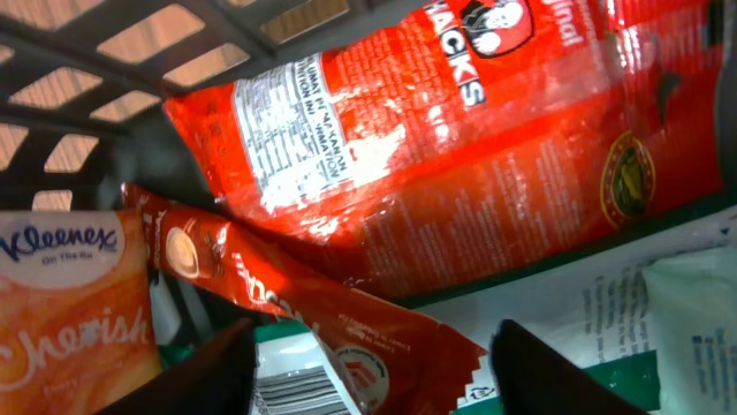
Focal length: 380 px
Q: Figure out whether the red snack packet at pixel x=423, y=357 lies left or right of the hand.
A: I'm going with right.
